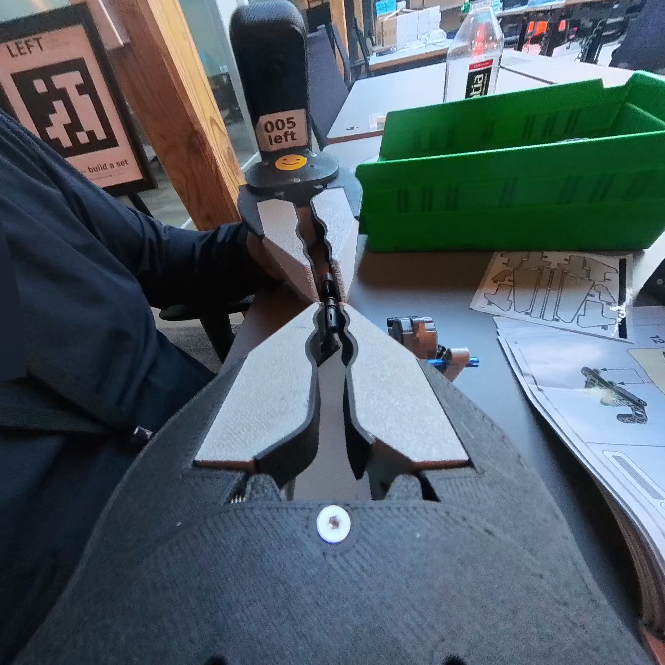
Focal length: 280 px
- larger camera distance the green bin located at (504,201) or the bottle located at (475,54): The bottle.
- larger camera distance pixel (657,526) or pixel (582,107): Pixel (582,107).
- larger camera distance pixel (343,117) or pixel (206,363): Pixel (206,363).
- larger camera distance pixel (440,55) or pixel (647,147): Pixel (440,55).
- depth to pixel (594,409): 170 mm.
